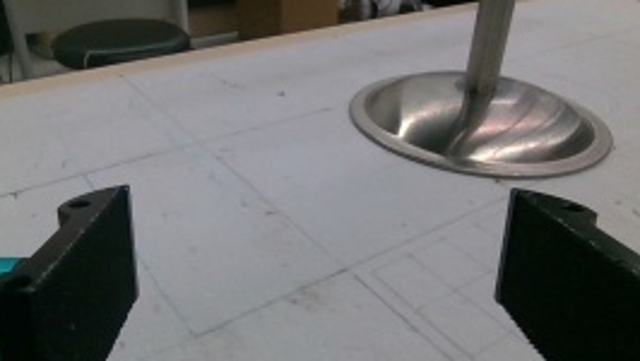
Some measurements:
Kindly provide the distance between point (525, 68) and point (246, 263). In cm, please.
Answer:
30.9 centimeters
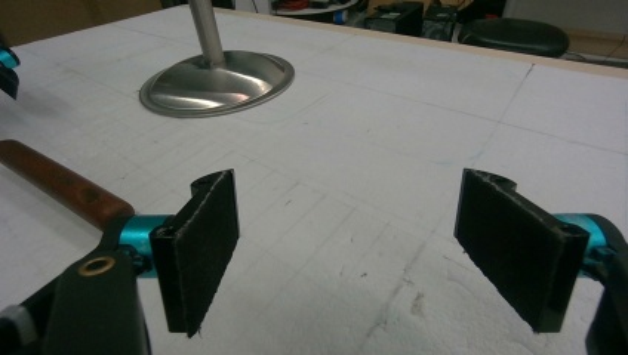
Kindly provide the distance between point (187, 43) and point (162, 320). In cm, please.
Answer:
38.9 centimeters
